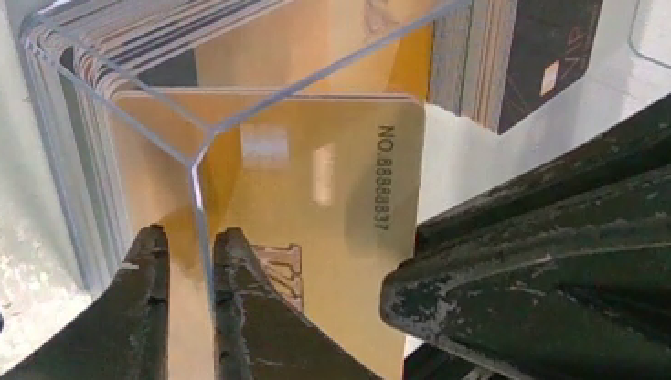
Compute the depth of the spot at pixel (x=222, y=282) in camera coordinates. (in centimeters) 11.3
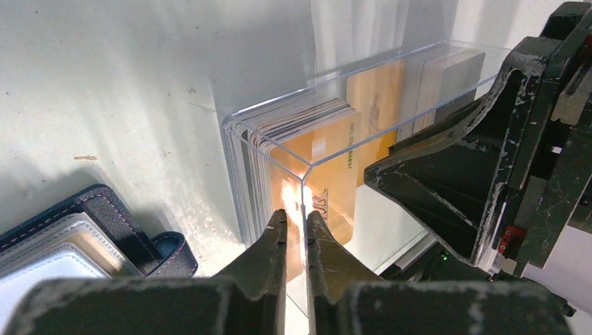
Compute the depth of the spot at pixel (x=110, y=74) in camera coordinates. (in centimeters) 12.8
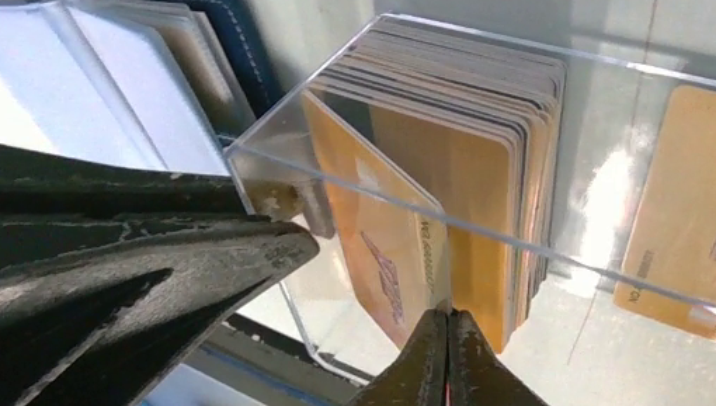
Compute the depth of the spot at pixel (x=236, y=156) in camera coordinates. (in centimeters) 14.7
